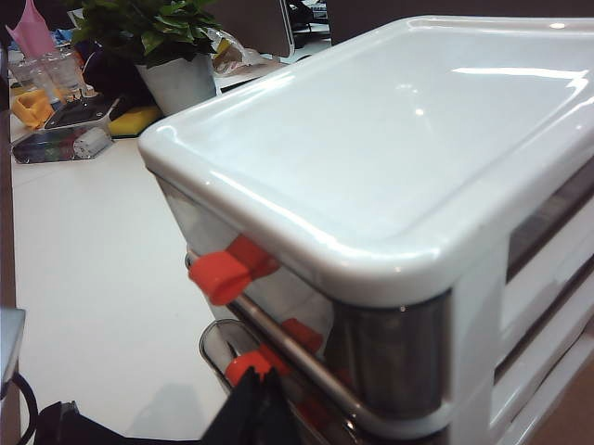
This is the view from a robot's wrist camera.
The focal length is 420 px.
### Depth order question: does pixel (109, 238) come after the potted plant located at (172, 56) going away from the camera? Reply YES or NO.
NO

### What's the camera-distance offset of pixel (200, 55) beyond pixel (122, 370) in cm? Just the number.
41.2

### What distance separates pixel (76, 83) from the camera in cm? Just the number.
113.0

